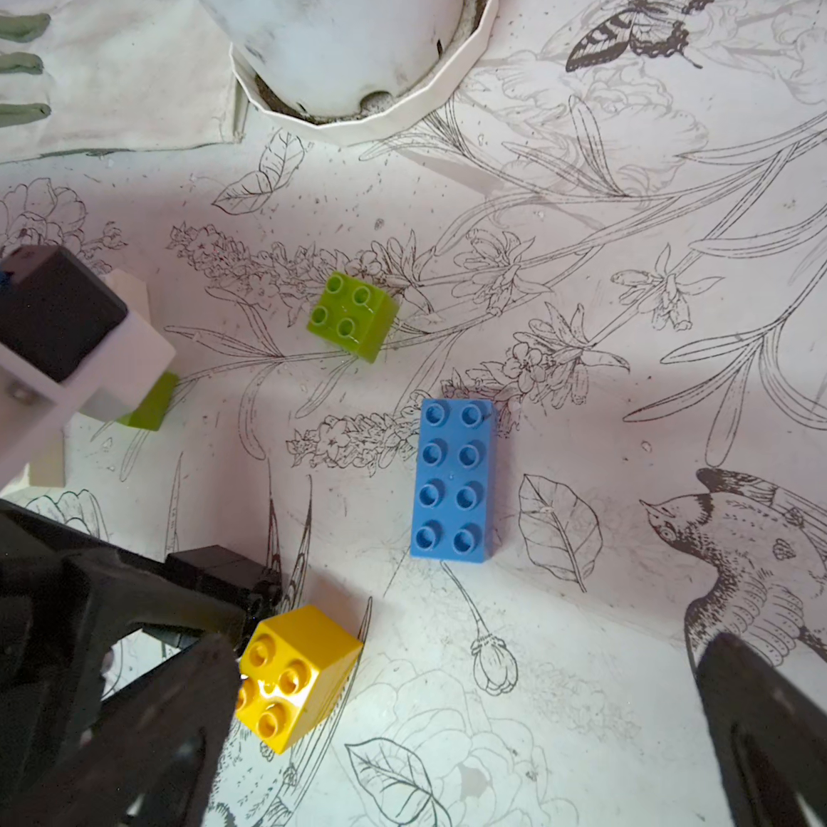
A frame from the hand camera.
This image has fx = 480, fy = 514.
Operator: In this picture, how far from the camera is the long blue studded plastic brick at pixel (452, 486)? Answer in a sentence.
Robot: The range from the camera to the long blue studded plastic brick at pixel (452, 486) is 204 mm.
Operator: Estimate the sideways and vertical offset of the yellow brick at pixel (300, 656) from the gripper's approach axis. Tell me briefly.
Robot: Move 64 mm to the left and 78 mm down.
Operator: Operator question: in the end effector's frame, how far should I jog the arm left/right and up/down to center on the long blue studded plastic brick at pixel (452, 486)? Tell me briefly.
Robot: Move 7 mm to the left and 37 mm down.
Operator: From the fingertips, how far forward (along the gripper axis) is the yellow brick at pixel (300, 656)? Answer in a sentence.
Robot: In the gripper's forward direction, the gap from the tips to the yellow brick at pixel (300, 656) measures 59 mm.
